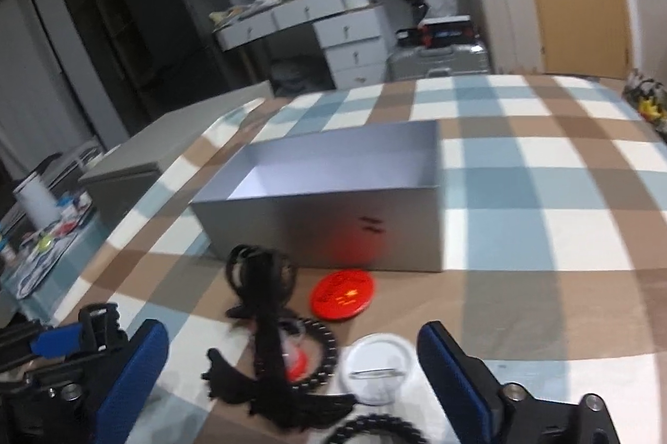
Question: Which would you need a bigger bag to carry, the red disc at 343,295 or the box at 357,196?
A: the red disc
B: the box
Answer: B

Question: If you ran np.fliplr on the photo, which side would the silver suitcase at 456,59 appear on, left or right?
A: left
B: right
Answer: A

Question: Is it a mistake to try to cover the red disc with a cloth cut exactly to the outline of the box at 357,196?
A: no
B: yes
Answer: A

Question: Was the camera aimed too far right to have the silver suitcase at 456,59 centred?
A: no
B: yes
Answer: A

